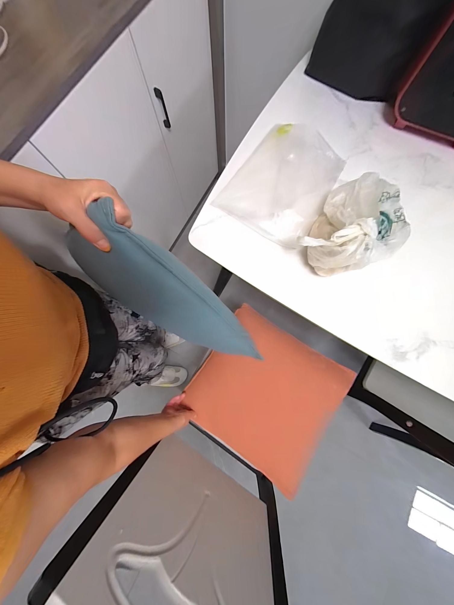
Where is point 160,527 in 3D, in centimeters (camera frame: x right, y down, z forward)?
(-11.9, 40.4, 38.2)

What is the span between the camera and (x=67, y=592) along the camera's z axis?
266mm

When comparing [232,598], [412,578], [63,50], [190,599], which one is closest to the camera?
[190,599]

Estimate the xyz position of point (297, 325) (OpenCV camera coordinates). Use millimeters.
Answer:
(380, 124, 1155)

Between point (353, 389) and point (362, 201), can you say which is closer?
point (362, 201)

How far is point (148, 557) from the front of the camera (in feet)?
1.10

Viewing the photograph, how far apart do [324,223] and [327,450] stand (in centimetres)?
122.6

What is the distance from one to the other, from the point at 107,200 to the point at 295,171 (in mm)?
472

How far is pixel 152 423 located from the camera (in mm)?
465

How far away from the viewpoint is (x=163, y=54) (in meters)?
0.71

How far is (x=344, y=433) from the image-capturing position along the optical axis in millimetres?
1126

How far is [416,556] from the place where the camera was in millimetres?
1010

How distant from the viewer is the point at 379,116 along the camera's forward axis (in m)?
0.58

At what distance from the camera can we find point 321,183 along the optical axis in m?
0.54

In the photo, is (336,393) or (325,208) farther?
(336,393)

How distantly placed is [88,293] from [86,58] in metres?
0.54

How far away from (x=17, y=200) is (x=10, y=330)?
0.586 feet

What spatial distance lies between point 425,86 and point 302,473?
1004 mm

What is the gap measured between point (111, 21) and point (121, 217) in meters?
0.65

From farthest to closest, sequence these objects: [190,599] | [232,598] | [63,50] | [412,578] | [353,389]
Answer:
[412,578]
[353,389]
[63,50]
[232,598]
[190,599]

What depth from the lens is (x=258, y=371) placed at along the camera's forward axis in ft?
2.27

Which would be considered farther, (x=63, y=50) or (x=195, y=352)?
(x=195, y=352)

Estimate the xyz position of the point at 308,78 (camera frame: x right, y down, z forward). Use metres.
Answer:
(0.242, -0.667, 0.633)
